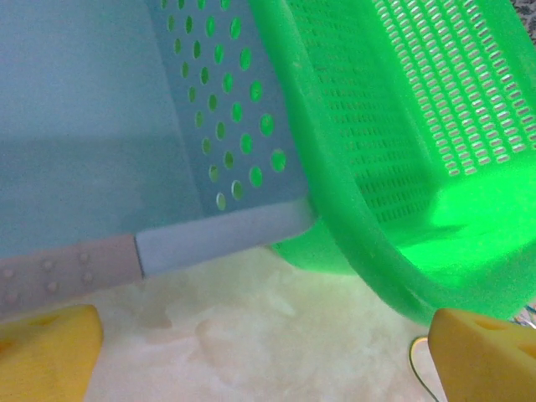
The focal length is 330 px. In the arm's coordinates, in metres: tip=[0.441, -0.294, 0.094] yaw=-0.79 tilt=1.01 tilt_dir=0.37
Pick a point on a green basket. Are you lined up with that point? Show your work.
Green basket: pixel (410, 96)
Where the gripper would land if it went straight down: (179, 334)
Gap right in the image ~ 0.198 m
Gap up in the image ~ 0.222 m
Image right, in the arm's axes = (cos(yaw), sin(yaw)) = (cos(-0.79), sin(-0.79)) = (0.704, -0.710)
Image up, in the arm's axes = (-sin(yaw), cos(yaw)) = (0.710, 0.704)
Move = gap right * image right + gap up * image up = 0.198 * (0.704, -0.710) + 0.222 * (0.710, 0.704) = (0.297, 0.016) m
New position = tip + move = (0.441, -0.294) + (0.297, 0.016) = (0.738, -0.278) m
Distance to move = sqrt(0.297**2 + 0.016**2) = 0.297 m
Lined up (within 0.02 m)? 0.297 >= 0.02, so no
